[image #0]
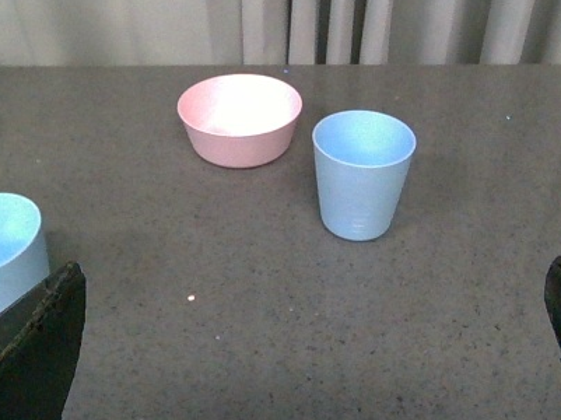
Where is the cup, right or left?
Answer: Right.
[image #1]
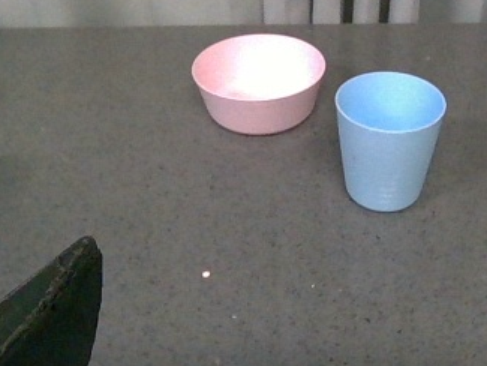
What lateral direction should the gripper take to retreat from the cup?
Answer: Left.
